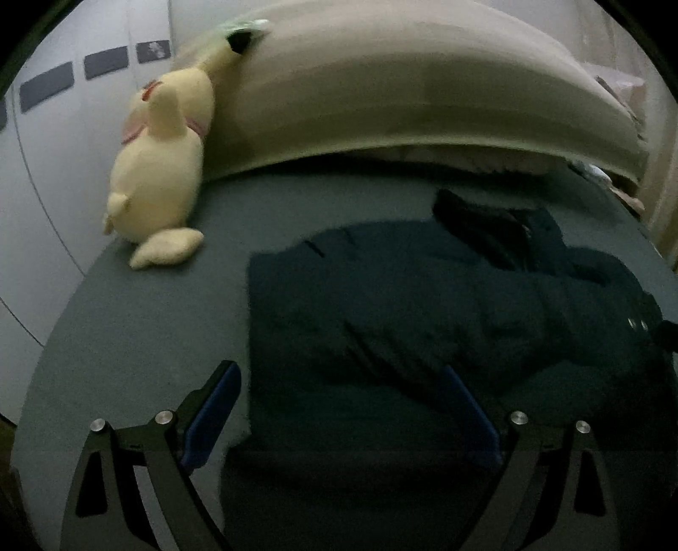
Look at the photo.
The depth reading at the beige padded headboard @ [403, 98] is 12.3 inches.
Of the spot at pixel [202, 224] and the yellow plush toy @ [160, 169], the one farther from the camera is the spot at pixel [202, 224].
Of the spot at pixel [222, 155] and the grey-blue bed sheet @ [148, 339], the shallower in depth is the grey-blue bed sheet @ [148, 339].
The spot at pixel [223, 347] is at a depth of 8.3 inches.
